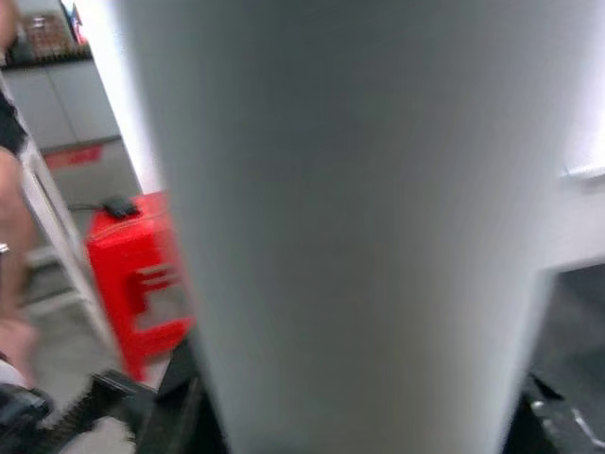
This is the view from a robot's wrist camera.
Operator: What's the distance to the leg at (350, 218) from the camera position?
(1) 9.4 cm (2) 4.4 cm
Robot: 2
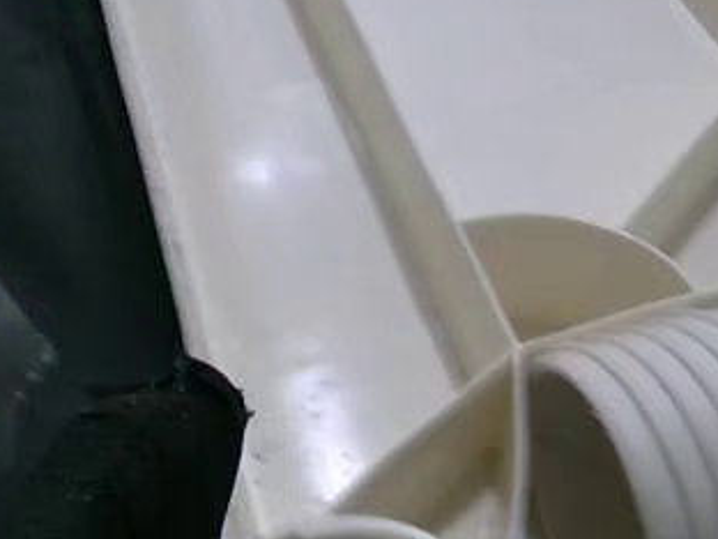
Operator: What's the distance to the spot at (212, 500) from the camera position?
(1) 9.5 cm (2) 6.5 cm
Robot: 1
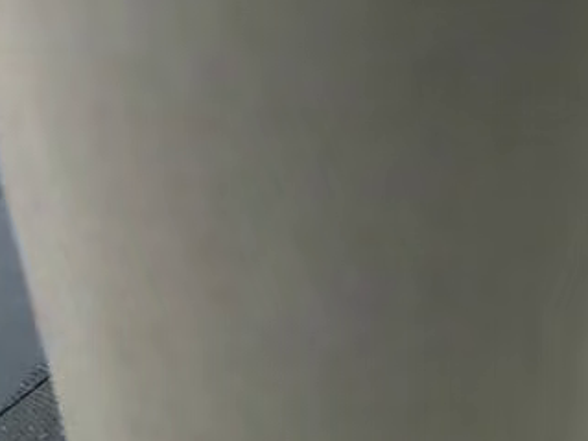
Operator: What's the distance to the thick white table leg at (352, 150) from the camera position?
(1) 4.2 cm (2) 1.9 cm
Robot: 1
